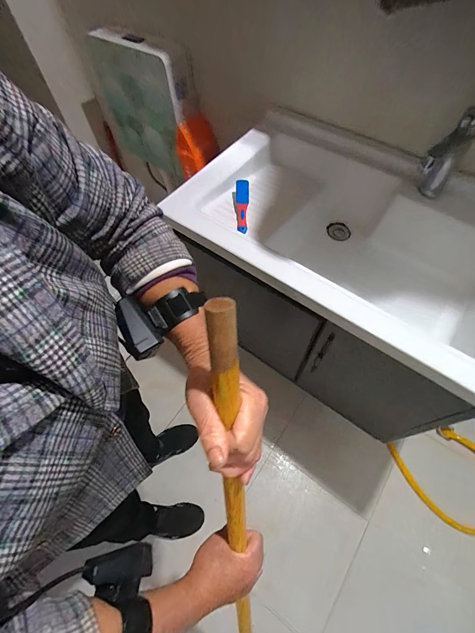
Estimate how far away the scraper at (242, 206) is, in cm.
72.8
